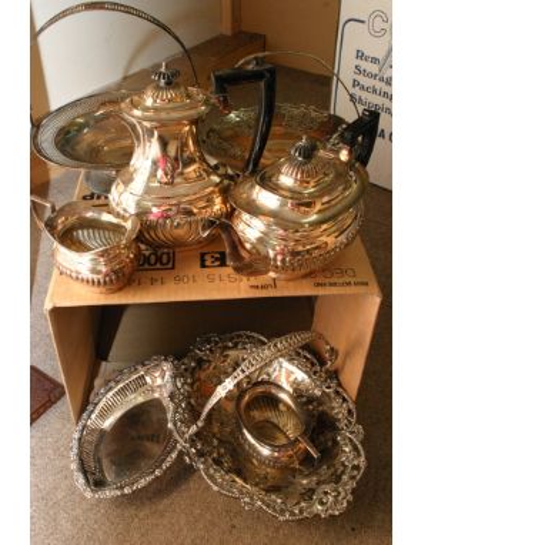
The physical width of the ornate silver bowl at (x=227, y=431) comes out to 268mm.
A string stretched from the oval silver dish at (x=126, y=433) to the ornate silver bowl at (x=227, y=431) would measure 134mm.
Measured from the camera, the ornate silver bowl at (x=227, y=431) is 1043mm away.
